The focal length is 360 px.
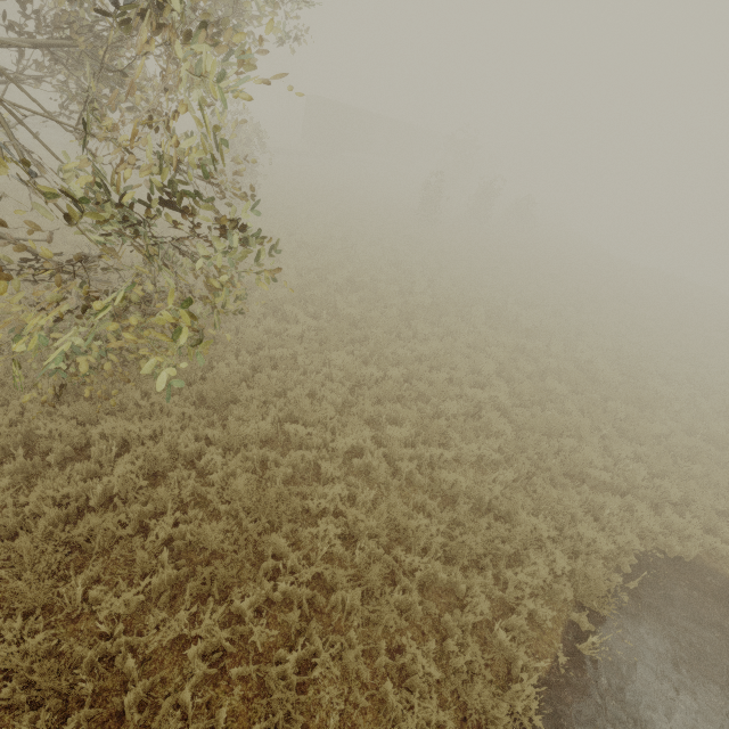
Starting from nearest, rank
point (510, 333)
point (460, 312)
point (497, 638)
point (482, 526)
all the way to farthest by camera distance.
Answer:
point (497, 638) < point (482, 526) < point (510, 333) < point (460, 312)

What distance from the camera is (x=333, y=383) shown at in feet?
30.2

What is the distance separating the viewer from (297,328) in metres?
9.86

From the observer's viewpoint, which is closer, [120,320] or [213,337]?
[120,320]

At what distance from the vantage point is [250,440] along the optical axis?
6.97 meters

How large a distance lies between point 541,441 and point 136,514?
8553 millimetres

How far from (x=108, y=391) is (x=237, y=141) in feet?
44.8

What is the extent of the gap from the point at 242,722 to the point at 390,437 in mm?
5012

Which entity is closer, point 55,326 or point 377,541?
point 55,326

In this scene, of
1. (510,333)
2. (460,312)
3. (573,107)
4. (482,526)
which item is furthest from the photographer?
(573,107)

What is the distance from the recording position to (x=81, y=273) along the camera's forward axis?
5270 mm

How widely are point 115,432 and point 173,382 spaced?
185 inches

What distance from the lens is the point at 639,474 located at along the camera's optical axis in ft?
29.4

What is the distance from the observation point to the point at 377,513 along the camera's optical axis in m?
5.96

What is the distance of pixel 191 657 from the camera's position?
420 centimetres

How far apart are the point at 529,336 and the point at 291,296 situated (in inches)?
356

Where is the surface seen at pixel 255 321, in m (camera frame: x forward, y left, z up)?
(10.62, 3.17, 1.24)

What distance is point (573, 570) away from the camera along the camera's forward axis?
644 cm

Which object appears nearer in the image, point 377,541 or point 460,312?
point 377,541

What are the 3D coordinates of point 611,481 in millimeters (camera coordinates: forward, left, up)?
(8578, -5804, -2748)

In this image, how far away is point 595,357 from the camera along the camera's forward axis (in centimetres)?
1384

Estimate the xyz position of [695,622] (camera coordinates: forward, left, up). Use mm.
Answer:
(6488, -5890, -4592)
